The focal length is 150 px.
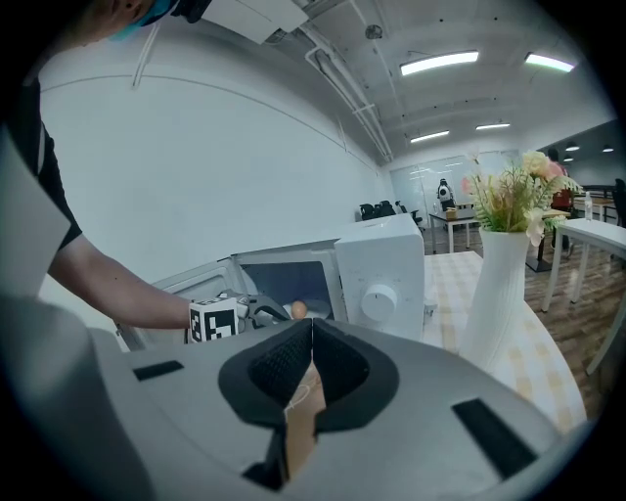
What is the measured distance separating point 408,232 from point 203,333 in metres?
0.284

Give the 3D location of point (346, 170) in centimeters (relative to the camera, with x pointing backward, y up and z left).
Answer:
(-203.8, 116.9, -52.6)

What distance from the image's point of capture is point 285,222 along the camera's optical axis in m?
1.042

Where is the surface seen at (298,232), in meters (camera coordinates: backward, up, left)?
(-1.151, 0.127, 0.101)

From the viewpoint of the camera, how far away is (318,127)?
1.530 metres

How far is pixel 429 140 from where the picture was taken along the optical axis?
3186 millimetres

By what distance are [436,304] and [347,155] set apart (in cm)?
253.6

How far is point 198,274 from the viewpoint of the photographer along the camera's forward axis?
0.315 metres

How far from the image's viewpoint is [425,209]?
3.922 metres

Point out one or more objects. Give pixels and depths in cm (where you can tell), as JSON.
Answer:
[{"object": "food", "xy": [296, 309]}, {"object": "knob", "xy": [380, 299], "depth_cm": 13.9}, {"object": "microwave", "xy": [382, 263], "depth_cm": 14.4}]

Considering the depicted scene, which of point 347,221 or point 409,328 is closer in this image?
point 409,328

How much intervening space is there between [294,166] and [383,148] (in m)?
3.735

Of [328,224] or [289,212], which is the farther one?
[328,224]

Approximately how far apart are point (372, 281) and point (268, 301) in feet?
0.721

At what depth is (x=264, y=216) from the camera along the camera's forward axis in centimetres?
90.9

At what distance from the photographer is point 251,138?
0.835 m

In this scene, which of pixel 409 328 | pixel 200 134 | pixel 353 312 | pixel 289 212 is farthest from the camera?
pixel 289 212

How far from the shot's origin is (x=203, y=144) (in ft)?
1.947
